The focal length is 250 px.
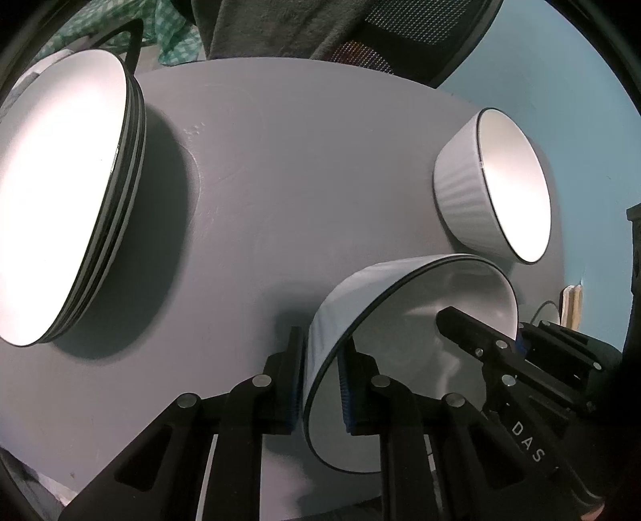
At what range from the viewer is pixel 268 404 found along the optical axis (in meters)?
0.069

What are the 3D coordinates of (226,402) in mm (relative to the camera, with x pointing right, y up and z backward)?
(-29, -40, -63)

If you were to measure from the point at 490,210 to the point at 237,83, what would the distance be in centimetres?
18.1

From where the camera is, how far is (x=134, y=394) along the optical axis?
11.6cm

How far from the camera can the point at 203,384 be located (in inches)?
5.13

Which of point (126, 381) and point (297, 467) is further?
point (297, 467)

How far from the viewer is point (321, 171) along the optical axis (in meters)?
0.146

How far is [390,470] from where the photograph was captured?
4.1 centimetres

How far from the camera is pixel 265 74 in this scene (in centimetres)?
13.1

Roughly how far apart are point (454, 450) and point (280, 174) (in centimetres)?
15.4

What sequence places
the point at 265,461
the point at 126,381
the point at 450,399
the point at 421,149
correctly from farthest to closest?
the point at 421,149
the point at 265,461
the point at 126,381
the point at 450,399

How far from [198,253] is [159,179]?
0.054m

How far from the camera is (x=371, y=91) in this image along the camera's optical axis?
6.06 inches

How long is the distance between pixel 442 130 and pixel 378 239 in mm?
127

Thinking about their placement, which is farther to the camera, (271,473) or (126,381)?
(271,473)

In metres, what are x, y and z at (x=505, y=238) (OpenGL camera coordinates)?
(0.108, 0.019, -0.113)

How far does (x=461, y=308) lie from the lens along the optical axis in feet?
0.410
